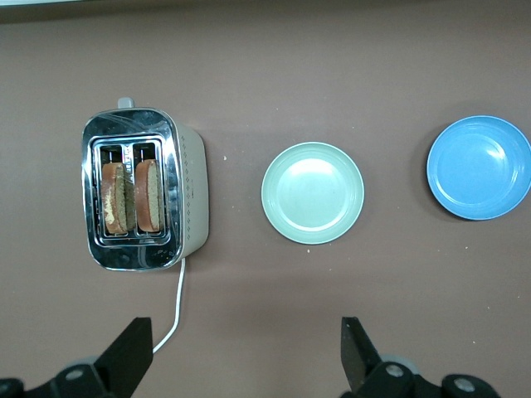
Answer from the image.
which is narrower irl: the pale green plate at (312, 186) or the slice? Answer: The slice
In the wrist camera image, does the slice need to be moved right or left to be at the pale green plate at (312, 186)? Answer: Right
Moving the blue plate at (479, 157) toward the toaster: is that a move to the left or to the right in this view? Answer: Left
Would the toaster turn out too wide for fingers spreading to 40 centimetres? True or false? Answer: False
